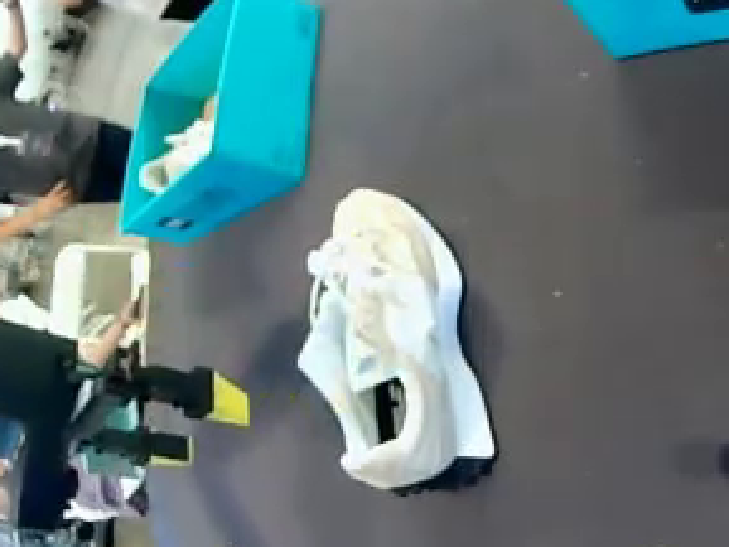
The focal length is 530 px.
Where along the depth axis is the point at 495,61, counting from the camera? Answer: About 48.3cm.
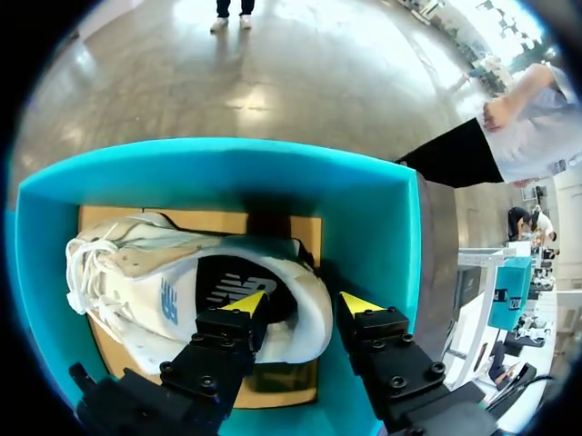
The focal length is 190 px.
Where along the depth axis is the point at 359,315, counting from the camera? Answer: About 8.1cm.
